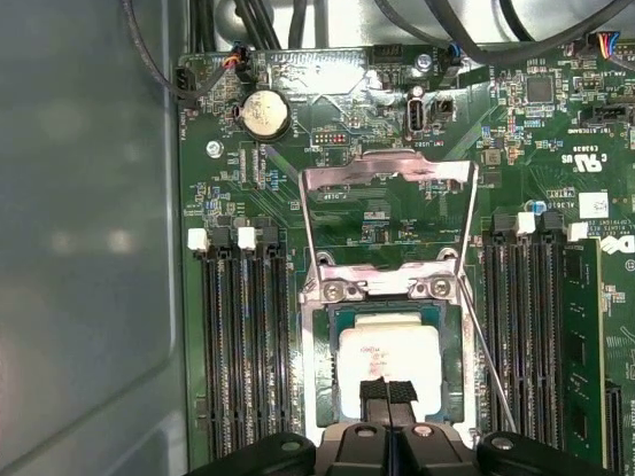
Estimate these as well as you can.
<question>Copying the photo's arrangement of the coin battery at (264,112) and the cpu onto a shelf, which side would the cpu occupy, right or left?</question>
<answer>right</answer>
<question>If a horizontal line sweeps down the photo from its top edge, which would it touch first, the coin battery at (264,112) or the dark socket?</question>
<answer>the coin battery</answer>
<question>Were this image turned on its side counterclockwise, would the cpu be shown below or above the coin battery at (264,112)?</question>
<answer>above</answer>
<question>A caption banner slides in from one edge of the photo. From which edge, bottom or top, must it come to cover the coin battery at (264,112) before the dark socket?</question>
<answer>top</answer>
